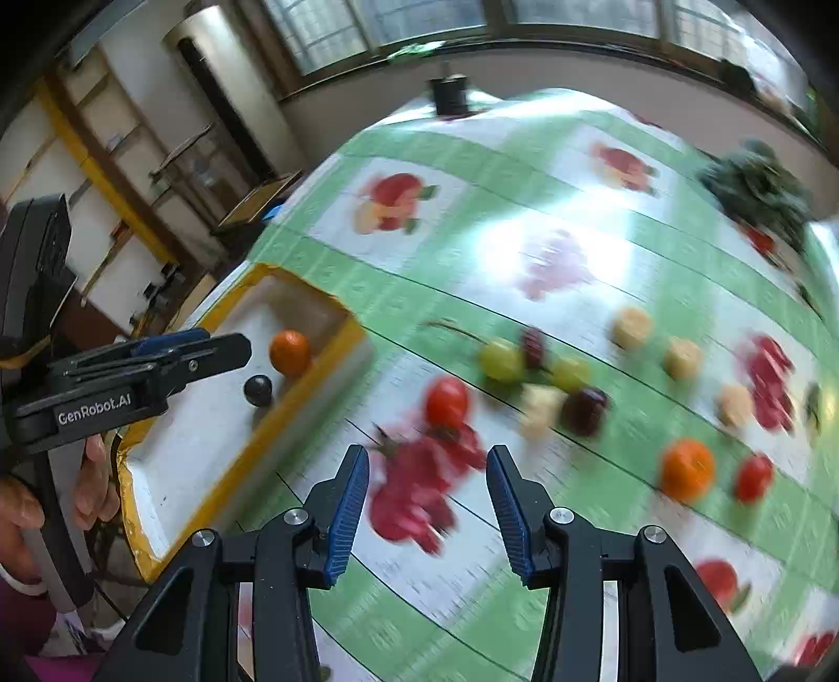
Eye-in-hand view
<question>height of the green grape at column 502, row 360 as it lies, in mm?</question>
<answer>21</answer>
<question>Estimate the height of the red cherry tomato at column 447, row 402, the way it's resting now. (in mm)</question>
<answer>24</answer>
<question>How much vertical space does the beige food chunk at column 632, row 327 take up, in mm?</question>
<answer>21</answer>
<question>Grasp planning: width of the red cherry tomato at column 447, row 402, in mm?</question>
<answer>26</answer>
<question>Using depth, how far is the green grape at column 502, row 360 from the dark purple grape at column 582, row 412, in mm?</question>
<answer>59</answer>
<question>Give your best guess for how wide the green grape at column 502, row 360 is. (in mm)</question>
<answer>28</answer>
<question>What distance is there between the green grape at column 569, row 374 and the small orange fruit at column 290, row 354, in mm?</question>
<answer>201</answer>
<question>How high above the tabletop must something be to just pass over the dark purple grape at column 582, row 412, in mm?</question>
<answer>25</answer>
